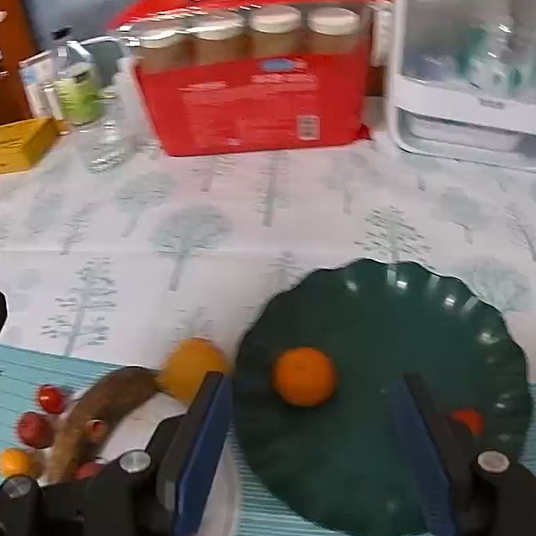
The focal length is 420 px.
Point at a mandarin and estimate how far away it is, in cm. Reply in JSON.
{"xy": [305, 377], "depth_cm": 30.0}
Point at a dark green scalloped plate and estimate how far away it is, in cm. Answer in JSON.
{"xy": [379, 472], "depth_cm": 28.0}
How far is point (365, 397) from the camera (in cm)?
31.8
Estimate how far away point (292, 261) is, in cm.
42.3
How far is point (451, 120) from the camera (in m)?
0.487
